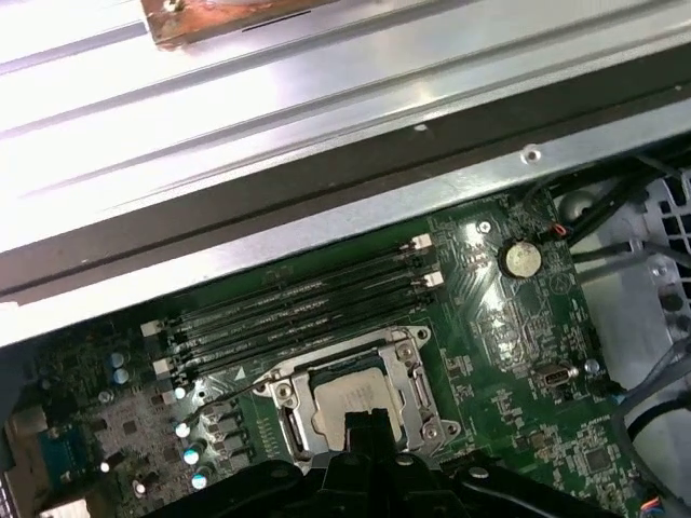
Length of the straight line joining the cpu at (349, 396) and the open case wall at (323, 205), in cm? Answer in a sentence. The open case wall at (323, 205) lies at a distance from the cpu at (349, 396) of about 16.3 cm.
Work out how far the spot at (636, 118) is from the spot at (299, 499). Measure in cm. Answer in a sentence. The distance separating the spot at (636, 118) and the spot at (299, 499) is roughly 11.5 cm.
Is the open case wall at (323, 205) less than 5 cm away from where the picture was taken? no
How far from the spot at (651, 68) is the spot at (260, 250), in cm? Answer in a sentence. The distance of the spot at (260, 250) from the spot at (651, 68) is about 9.2 cm.
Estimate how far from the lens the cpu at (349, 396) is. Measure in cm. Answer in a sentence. Measured from the camera, the cpu at (349, 396) is 22.9 cm away.
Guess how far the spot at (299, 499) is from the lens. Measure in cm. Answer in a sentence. From the viewpoint of this photo, the spot at (299, 499) is 10.0 cm away.
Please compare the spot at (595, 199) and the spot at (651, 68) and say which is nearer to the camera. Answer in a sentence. Out of the spot at (595, 199) and the spot at (651, 68), closest to the camera is the spot at (651, 68).
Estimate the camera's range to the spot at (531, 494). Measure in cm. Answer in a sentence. The camera sees the spot at (531, 494) at a depth of 9.8 cm.
